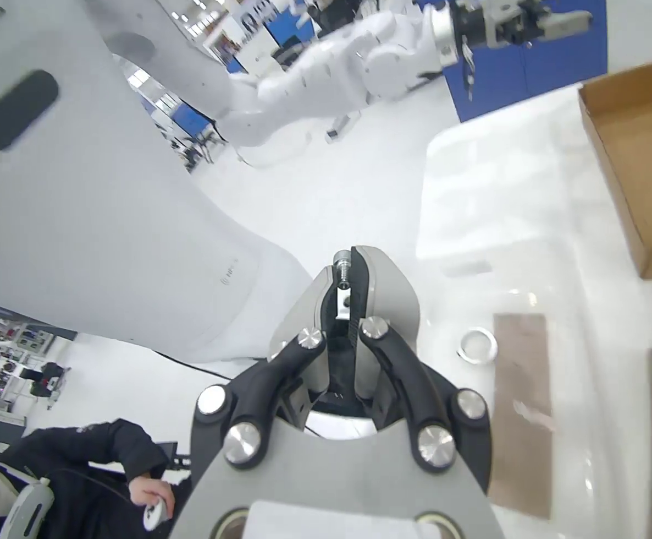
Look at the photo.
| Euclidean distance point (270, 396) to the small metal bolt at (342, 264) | 7.1 cm |
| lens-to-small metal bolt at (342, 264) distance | 12.7 cm |
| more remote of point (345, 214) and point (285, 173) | point (285, 173) |
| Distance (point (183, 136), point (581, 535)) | 505.0 cm |
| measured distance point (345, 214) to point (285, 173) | 125.3 cm |
